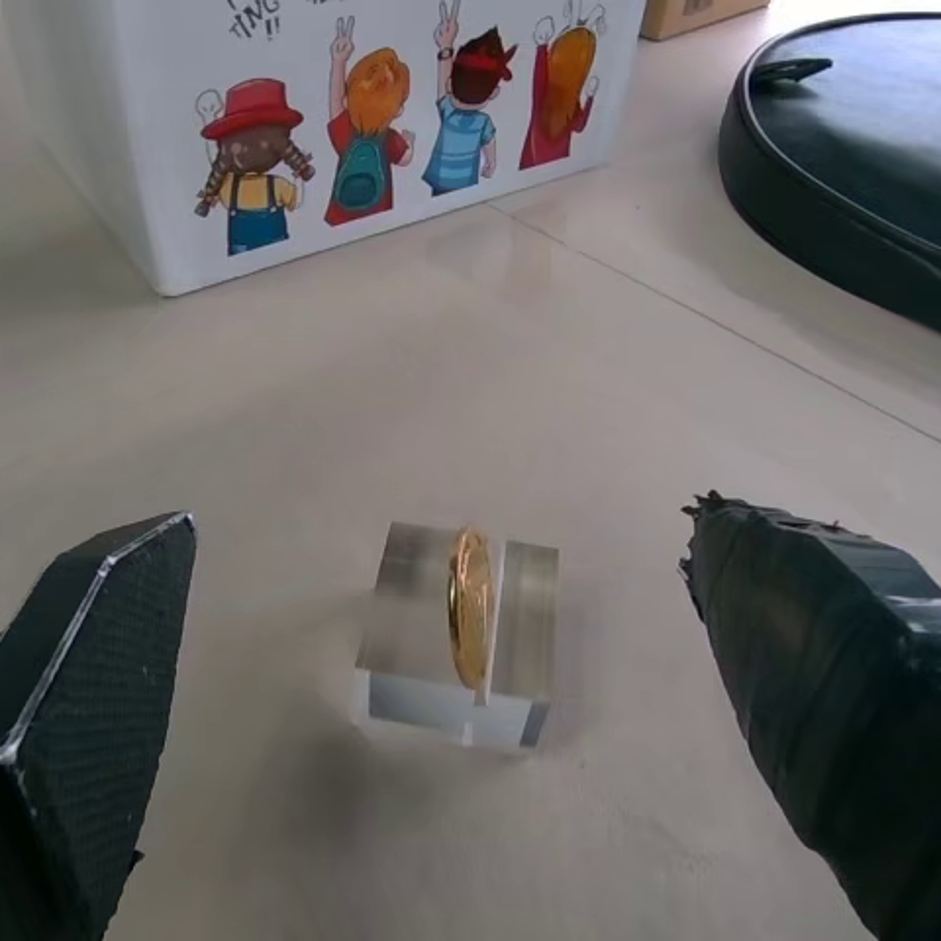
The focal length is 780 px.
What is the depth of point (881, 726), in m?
0.07
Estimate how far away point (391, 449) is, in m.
0.19
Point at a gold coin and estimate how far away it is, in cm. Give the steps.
Location: (467, 569)
Edges: (470, 528), (470, 687)
Apparent span = 687 - 528 = 159 px
Actual span ≈ 2.8 cm
Distance = focal length * actual span / apparent span = 780 * 2.8 / 159 = 13.7 cm
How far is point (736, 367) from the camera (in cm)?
21.8
